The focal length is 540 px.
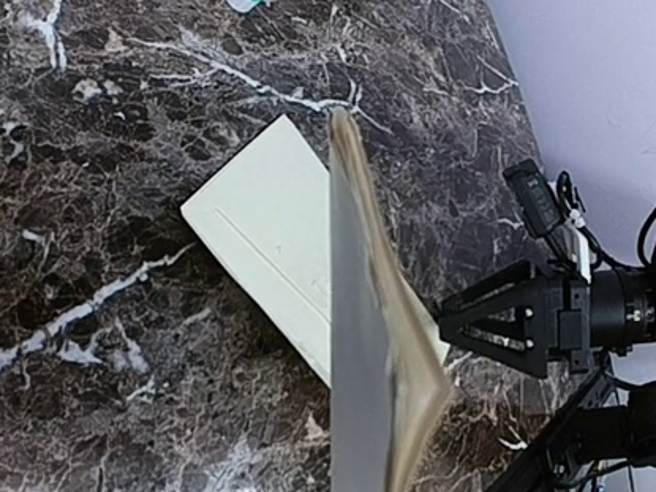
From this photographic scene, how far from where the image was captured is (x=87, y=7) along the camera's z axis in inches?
10.22

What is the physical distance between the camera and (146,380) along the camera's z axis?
0.784 feet

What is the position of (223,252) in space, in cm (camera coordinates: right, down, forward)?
(-5.6, 0.3, 28.9)

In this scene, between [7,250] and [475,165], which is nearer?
[7,250]

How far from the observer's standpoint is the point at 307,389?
1.006ft

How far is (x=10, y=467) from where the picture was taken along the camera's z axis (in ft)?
0.60

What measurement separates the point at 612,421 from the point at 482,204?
0.919ft

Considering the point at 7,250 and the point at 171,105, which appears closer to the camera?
the point at 7,250

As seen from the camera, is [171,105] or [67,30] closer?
[67,30]

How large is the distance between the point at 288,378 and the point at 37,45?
0.23 meters

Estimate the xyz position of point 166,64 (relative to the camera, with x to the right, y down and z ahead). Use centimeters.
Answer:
(-9.3, -10.4, 29.2)

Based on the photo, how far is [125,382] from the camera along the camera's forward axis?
0.759 ft

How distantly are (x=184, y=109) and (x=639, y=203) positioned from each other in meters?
0.64

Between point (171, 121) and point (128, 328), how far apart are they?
116 mm

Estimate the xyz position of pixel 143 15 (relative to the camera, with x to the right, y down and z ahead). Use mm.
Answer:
(-108, -135, 286)

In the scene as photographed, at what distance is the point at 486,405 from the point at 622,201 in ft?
1.39

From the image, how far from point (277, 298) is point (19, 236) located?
14.8 cm

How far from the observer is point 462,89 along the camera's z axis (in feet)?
1.84

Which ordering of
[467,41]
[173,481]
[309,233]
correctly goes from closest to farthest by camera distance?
[173,481] < [309,233] < [467,41]

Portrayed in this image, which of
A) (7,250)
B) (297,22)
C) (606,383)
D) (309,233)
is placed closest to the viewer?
(7,250)

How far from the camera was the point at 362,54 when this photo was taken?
437 mm

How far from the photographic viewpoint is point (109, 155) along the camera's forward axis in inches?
9.98

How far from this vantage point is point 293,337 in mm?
308
